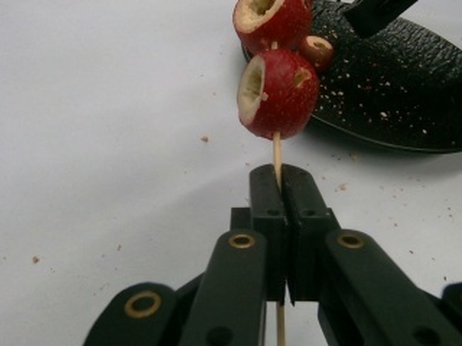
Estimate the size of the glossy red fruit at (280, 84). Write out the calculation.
Real span ≈ 2.6 cm
Endpoints: (263, 135), (291, 52)
Span in the image = √((291 − 263)² + (135 − 52)²) = 88 px
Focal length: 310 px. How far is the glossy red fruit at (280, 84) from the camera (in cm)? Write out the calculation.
Depth = focal length × real span / span in the image = 310 × 2.6 / 88 = 9.2 cm
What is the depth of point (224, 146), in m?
0.197
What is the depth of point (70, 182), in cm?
16.5
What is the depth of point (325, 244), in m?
0.070
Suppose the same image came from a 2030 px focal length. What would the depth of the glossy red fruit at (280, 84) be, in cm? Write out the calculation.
Depth = focal length × real span / span in the image = 2030 × 2.6 / 88 = 60.0 cm
